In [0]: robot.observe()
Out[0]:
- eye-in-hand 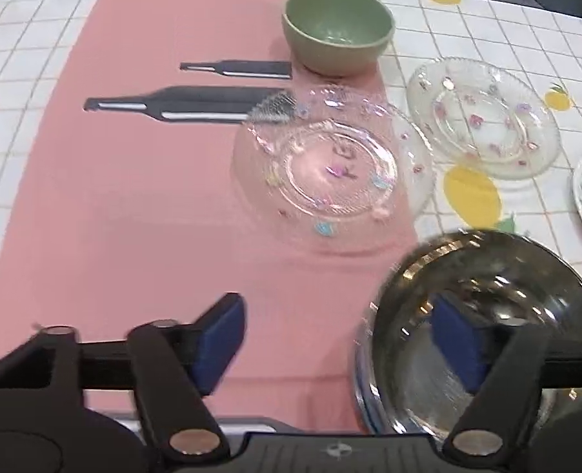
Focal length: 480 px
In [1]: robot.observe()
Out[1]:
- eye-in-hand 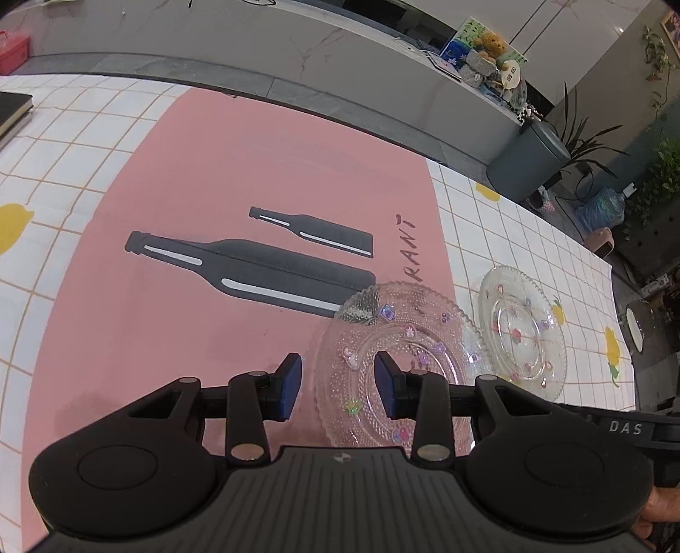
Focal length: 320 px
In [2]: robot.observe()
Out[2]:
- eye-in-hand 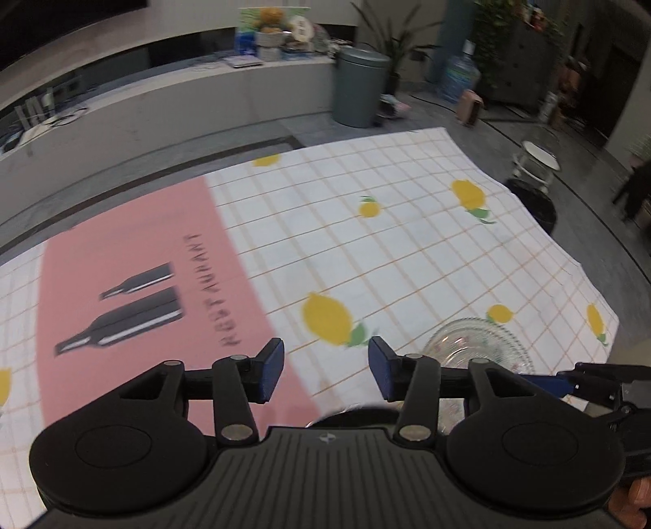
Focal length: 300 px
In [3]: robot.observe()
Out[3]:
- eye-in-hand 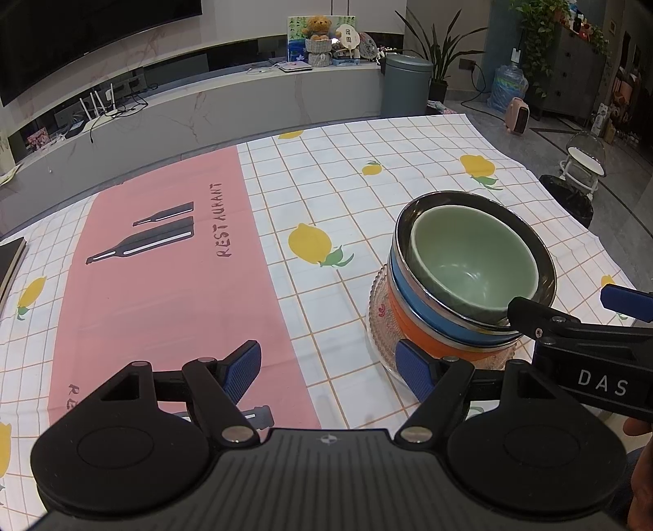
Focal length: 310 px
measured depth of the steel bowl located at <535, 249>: 18.0 cm
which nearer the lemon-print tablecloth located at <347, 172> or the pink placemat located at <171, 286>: the pink placemat
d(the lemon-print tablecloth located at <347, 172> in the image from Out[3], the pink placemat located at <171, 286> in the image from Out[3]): 30.4 cm
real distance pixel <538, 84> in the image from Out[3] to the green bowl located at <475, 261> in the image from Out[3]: 271.7 cm
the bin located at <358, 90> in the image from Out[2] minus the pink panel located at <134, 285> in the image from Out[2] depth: 98.9 cm
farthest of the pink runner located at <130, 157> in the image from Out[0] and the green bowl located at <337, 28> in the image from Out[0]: the green bowl
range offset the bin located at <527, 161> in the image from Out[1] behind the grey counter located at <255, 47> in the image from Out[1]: 24.1 cm
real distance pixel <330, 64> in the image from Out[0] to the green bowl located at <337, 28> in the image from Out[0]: 6.5 cm
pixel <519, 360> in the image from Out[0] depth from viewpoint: 8.2 cm
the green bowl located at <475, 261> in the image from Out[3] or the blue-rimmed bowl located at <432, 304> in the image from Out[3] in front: the blue-rimmed bowl
